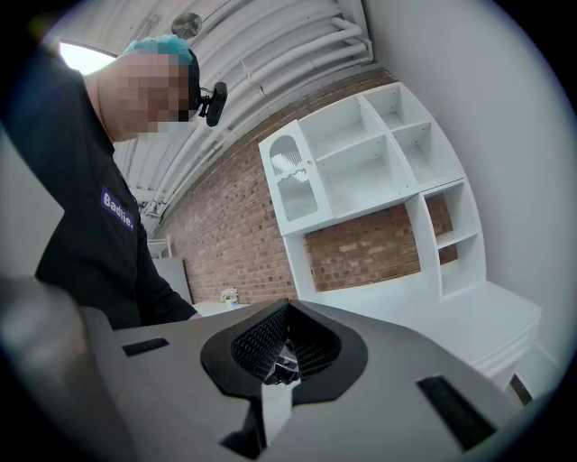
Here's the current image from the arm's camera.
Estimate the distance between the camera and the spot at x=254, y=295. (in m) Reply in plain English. 1.27 m or so.
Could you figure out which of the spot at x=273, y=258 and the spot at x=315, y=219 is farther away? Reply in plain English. It's the spot at x=273, y=258.
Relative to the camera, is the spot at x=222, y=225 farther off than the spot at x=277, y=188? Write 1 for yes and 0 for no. 1
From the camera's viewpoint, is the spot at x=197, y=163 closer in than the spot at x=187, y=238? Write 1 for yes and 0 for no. 1
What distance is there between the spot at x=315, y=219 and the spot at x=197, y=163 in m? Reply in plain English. Around 1.78 m.
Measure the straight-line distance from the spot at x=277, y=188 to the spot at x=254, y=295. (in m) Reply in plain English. About 1.07 m.
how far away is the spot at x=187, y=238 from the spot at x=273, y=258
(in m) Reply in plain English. Looks like 1.65 m.
